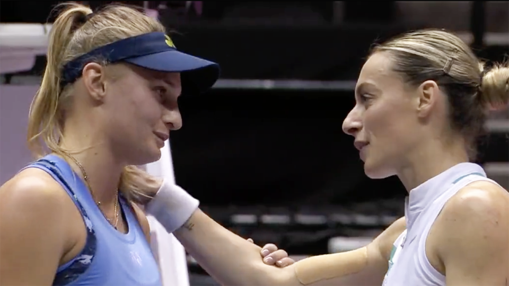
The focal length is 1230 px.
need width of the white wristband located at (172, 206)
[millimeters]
80 millimeters
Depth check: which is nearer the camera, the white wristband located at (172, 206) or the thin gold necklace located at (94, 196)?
the thin gold necklace
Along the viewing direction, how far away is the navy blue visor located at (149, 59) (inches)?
69 inches
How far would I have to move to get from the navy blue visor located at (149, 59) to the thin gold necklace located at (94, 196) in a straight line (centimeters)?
21 centimeters
